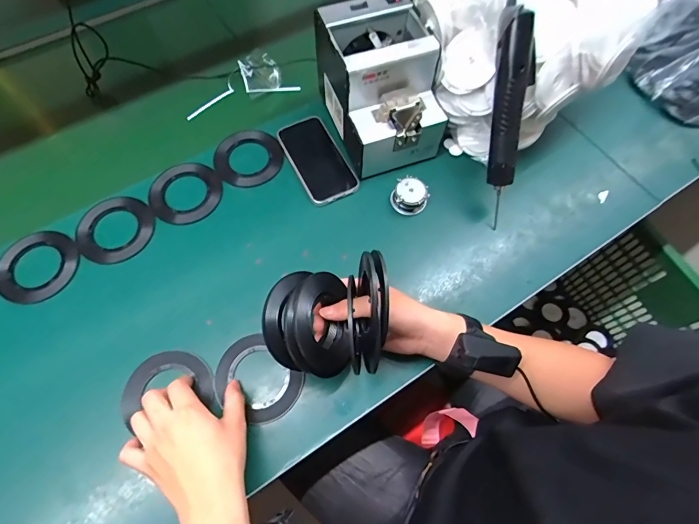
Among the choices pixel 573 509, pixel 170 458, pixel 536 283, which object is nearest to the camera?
pixel 573 509

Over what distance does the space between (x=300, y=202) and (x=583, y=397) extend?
16.26 inches

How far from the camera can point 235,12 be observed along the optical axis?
0.925 metres

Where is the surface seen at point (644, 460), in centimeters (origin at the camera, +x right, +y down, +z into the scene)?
(18.2, 12.2, 23.8)

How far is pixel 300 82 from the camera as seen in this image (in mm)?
665

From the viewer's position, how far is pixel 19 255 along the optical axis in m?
0.508

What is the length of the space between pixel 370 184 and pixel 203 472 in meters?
0.399

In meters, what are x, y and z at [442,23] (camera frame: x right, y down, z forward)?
(0.115, -0.297, 0.483)

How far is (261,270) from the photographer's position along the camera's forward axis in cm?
51.2

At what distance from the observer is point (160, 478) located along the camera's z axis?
14.09 inches

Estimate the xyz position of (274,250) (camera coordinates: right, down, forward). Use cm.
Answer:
(-10.1, -1.6, 51.8)

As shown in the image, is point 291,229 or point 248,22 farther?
point 248,22

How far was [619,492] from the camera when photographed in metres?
0.227

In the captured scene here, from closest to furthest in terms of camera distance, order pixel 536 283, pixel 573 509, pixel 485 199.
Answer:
pixel 573 509
pixel 536 283
pixel 485 199

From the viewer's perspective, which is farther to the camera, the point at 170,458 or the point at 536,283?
the point at 536,283

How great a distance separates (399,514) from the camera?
0.522 meters

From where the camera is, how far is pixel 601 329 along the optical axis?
1.174 meters

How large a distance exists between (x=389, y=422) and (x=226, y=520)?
1.372 feet

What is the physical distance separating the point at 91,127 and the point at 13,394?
47.3cm

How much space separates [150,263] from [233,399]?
22.9 centimetres

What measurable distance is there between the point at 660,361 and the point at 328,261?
0.361m

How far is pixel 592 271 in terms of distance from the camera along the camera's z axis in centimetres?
116.4

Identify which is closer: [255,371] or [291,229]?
[255,371]
